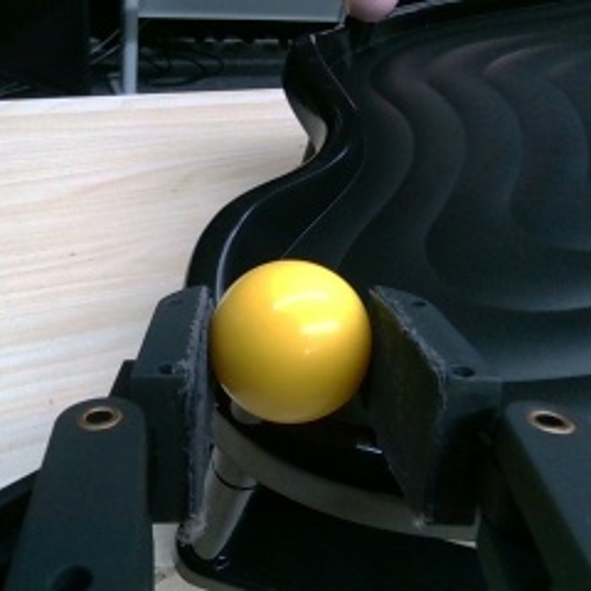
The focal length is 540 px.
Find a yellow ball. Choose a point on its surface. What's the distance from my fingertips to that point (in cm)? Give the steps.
Where the fingertips would meet: at (289, 331), depth ≈ 11.4 cm
Yellow ball: at (289, 321), depth ≈ 9.2 cm
Forward = object depth − fingertip depth = 9.2 − 11.4 = -2.2 cm
Right of the fingertips ≈ -0.2 cm
Down from the fingertips ≈ -0.3 cm
Total distance = √(forward² + right² + down²) = √((-2.2)² + (-0.2)² + (-0.3)²) = 2.2 cm
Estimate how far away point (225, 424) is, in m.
0.111
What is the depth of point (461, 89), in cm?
22.9
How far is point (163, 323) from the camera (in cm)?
9.0
